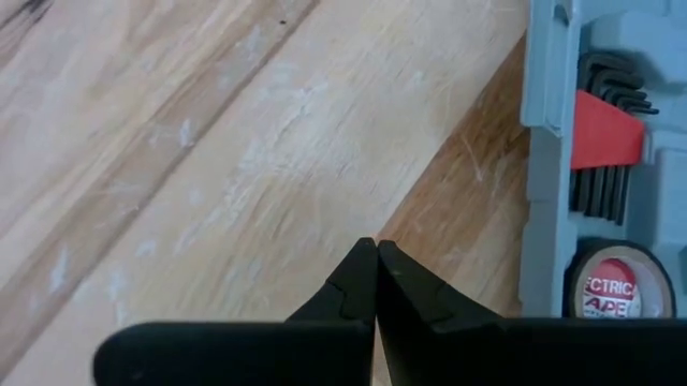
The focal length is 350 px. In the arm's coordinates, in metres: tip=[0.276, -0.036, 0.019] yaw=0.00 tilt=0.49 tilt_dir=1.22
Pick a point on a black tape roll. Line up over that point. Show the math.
Black tape roll: at (597, 298)
Where the gripper would land: (363, 253)
Offset right in the picture: about 0.084 m
Offset up in the picture: about -0.016 m
Picture right, in the arm's axes = (cos(yaw), sin(yaw)) = (cos(0.00), sin(0.00)) = (1.000, 0.000)
Picture up, in the arm's axes = (-sin(yaw), cos(yaw)) = (0.000, 1.000)
Move = offset right * picture right + offset up * picture up = 0.084 * (1.000, 0.000) + (-0.016) * (0.000, 1.000) = (0.084, -0.016) m
Goal = tip + move = (0.276, -0.036) + (0.084, -0.016) = (0.360, -0.052) m
Distance to move = sqrt(0.084^2 + (-0.016)^2) = 0.086 m
Lined up to begin with (within 0.02 m)? 0.086 >= 0.02, so no
